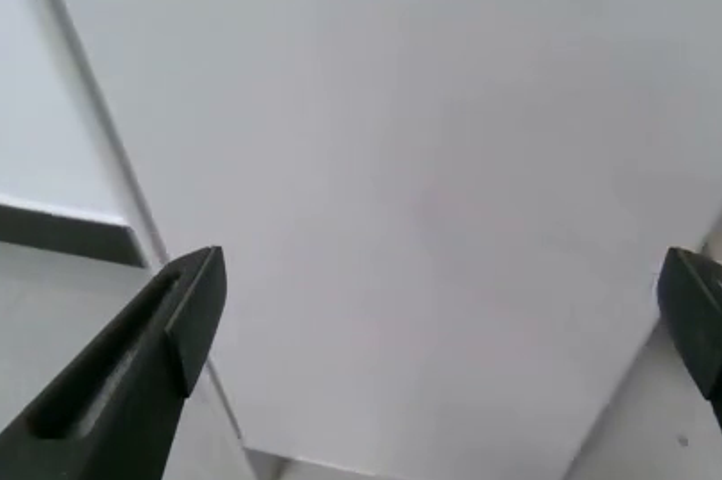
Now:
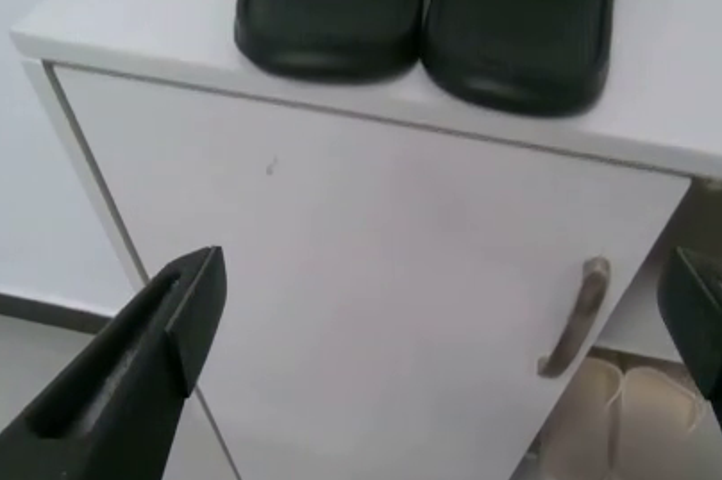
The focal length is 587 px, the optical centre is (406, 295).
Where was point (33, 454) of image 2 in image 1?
on the gripper
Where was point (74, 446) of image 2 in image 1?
on the gripper
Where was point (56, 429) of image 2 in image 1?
on the gripper
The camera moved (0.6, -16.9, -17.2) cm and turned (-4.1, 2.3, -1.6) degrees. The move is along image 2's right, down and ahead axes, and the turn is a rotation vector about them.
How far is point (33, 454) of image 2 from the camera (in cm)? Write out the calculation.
Same point in image 1: it moves with the camera, so can't triangulate
Depth ≈ 7.1 cm
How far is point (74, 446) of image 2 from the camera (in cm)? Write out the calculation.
Same point in image 1: it moves with the camera, so can't triangulate
Depth ≈ 7.3 cm
